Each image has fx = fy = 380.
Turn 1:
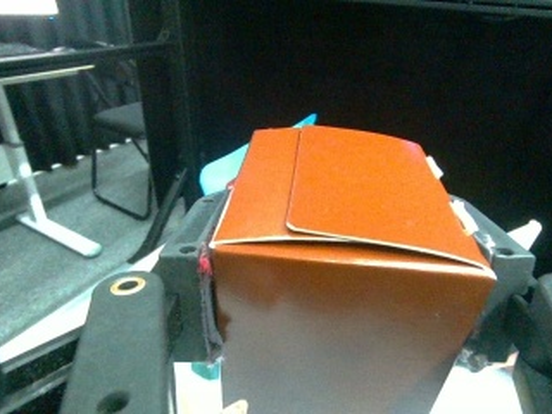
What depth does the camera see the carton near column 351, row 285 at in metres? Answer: Around 0.072 m
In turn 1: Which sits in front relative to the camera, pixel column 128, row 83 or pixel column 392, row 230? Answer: Pixel column 392, row 230
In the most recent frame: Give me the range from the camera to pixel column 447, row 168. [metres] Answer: Around 1.122 m
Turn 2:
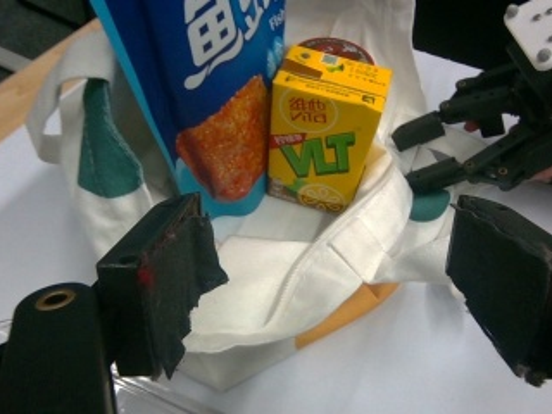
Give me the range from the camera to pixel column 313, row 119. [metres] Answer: Around 0.219 m
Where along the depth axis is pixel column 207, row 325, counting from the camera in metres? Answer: Around 0.184 m
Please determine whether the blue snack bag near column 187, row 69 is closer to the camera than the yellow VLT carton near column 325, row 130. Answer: Yes
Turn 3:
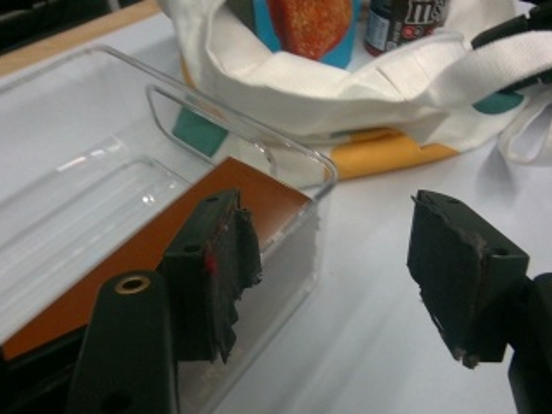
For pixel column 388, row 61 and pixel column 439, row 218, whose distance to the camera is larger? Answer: Pixel column 388, row 61
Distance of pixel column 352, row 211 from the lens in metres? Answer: Around 0.224 m
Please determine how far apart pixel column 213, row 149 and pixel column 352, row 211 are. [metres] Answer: Around 0.097 m
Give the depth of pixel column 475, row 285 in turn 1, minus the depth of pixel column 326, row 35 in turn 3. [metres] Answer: -0.206 m
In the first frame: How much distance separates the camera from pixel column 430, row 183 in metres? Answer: Around 0.096 m
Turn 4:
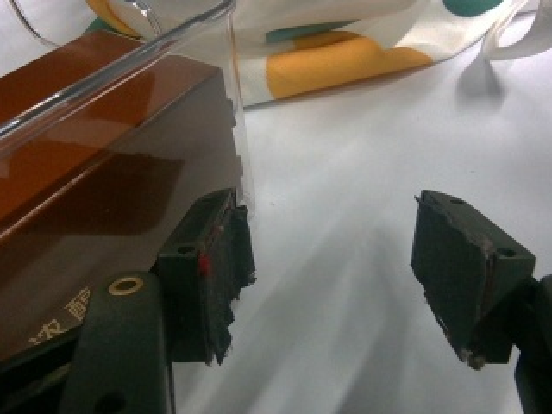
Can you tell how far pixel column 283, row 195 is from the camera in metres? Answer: Around 0.150 m
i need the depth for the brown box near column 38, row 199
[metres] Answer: Around 0.074 m
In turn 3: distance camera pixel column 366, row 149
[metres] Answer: Around 0.227 m
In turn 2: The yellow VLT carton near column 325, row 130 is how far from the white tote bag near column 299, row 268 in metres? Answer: Around 0.083 m
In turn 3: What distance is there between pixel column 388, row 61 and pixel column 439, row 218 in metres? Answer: Around 0.156 m
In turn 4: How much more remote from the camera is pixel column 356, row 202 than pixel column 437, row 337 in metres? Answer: Around 0.035 m
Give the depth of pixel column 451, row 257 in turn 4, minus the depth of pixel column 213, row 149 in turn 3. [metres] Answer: -0.166 m
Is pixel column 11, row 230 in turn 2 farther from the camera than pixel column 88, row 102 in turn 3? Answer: Yes
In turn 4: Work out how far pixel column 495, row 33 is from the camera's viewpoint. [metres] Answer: Around 0.198 m
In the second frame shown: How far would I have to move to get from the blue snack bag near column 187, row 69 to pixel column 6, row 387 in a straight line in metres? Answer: Around 0.139 m
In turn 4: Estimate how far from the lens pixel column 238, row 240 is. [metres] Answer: Around 0.087 m
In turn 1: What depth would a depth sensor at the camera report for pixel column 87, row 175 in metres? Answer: Around 2.210 m
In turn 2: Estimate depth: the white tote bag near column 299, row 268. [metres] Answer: Around 0.198 m
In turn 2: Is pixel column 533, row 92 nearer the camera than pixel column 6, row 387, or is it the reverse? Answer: Pixel column 6, row 387
